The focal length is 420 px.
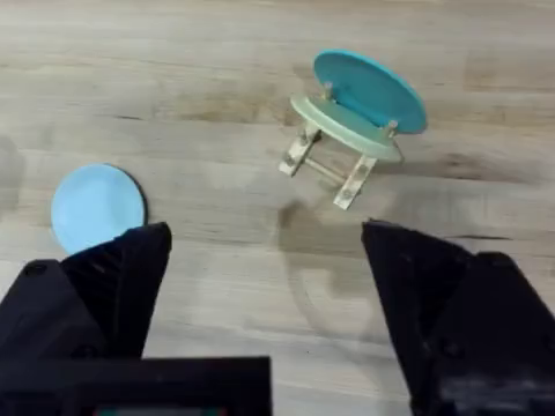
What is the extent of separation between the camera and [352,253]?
1.492 ft

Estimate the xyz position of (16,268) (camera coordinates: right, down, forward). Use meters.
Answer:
(-0.318, 0.074, 0.506)

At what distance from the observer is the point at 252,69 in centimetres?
46.6

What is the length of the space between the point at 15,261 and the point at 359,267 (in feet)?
1.341

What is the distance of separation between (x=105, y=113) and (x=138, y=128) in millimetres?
45

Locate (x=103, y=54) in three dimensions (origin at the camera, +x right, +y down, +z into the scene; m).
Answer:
(-0.205, -0.180, 0.488)

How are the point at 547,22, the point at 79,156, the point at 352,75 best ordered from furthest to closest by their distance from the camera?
the point at 79,156
the point at 547,22
the point at 352,75

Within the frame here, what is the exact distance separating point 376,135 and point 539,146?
0.616ft

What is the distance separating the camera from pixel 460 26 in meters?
0.439

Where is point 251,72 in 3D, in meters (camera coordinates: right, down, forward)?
(-0.029, -0.151, 0.466)

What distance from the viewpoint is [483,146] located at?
17.20 inches

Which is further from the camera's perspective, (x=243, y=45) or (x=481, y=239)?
(x=243, y=45)

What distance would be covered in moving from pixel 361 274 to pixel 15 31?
19.72 inches

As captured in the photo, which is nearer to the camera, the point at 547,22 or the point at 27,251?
the point at 547,22

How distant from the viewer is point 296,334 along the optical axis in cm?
46.3

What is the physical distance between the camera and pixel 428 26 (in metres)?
0.442

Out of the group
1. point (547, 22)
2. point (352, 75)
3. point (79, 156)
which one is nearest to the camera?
point (352, 75)

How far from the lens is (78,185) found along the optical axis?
48.8cm

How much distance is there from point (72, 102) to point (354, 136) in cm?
34.8

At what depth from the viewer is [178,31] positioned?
476 millimetres

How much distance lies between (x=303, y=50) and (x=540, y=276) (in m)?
0.337

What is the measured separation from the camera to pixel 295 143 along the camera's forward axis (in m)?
0.445

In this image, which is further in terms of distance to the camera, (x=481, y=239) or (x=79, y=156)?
(x=79, y=156)
